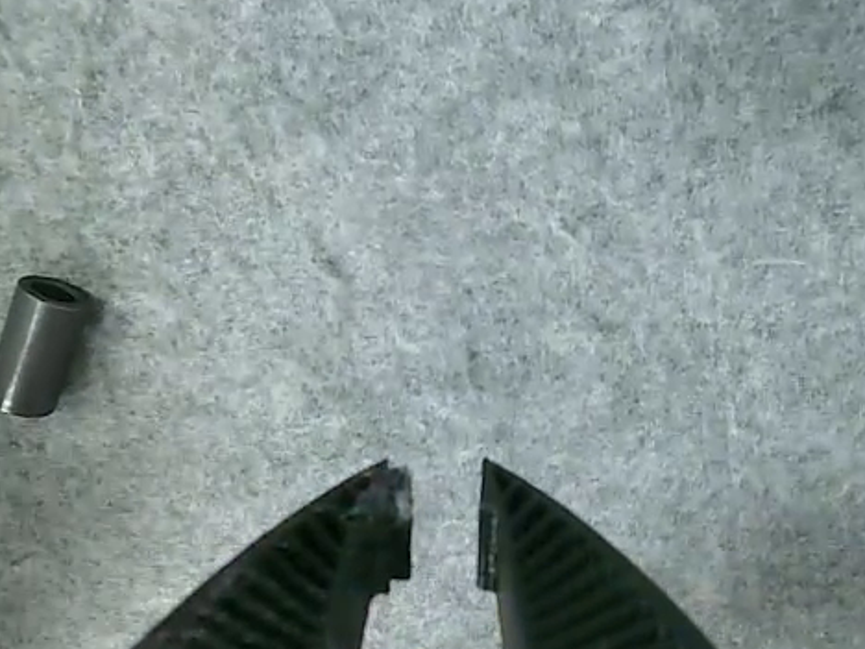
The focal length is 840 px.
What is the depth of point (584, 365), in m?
0.220
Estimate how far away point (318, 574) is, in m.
0.108
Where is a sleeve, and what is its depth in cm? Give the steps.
Location: (39, 344)
Edges: (18, 417), (62, 279)
Apparent size = √((62 - 18)² + (417 - 279)²) = 145 px
Actual size ≈ 3.8 cm
Distance from the camera = focal length · actual size / apparent size = 840 · 3.8 / 145 = 22.0 cm
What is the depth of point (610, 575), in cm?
10.9
